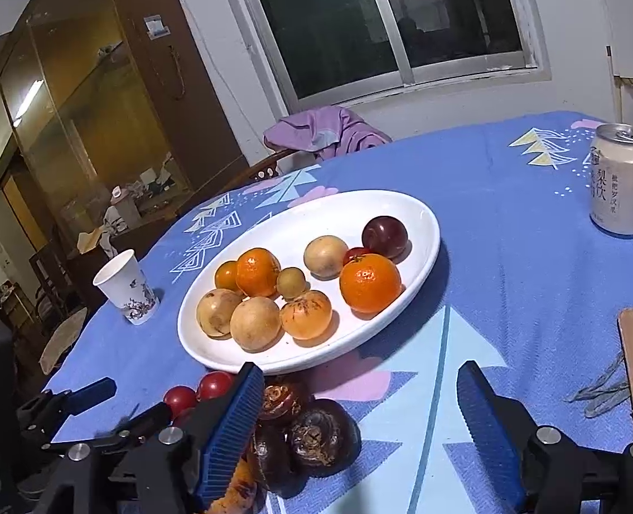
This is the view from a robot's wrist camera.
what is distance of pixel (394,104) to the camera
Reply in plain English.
The camera is 1276 mm from pixel (394,104).
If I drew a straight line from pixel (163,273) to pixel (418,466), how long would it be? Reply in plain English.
roughly 493 mm
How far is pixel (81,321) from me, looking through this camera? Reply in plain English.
Maybe 1513 mm.
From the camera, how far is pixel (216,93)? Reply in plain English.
Approximately 1402 mm.
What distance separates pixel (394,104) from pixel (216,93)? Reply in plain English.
Roughly 794 mm.
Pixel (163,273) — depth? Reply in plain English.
Roughly 530 mm.
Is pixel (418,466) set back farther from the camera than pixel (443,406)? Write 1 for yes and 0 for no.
0
